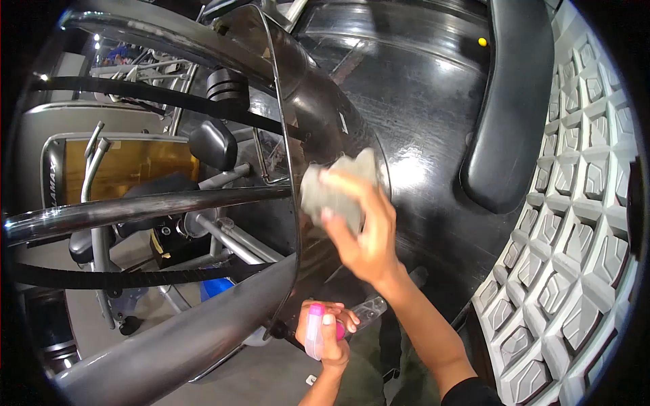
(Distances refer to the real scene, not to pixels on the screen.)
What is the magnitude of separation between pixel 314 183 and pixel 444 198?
902 millimetres

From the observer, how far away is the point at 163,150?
1.538 m

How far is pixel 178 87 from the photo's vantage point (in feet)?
4.948

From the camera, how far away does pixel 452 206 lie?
0.852 meters

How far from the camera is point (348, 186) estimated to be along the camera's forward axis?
0.178 m

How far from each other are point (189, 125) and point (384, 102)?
5.820 feet

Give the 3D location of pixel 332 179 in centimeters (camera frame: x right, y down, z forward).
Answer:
(0.7, -2.5, 17.9)

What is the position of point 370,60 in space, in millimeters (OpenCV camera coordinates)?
(253, -811, 909)

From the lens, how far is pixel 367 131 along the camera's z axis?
38.49 inches

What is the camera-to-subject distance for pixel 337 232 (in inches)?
7.76

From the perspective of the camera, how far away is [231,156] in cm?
90.7

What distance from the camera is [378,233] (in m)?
0.199

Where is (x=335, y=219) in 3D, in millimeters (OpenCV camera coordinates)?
(10, 11, 194)

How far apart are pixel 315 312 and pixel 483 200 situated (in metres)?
0.551

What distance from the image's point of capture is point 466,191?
510mm
